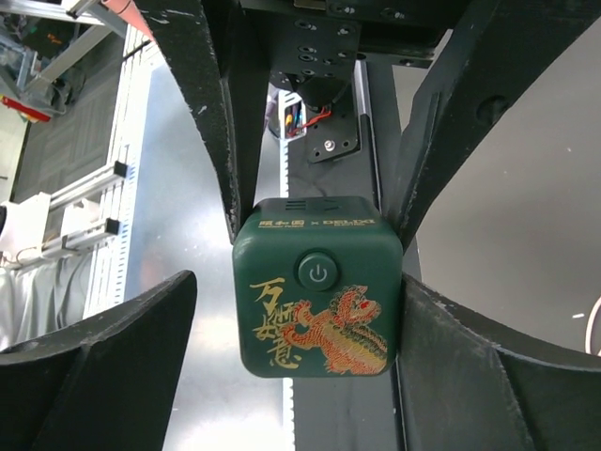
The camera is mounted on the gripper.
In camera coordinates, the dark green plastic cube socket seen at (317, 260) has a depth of 11.7 cm.
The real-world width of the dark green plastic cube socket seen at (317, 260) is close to 5.4 cm.
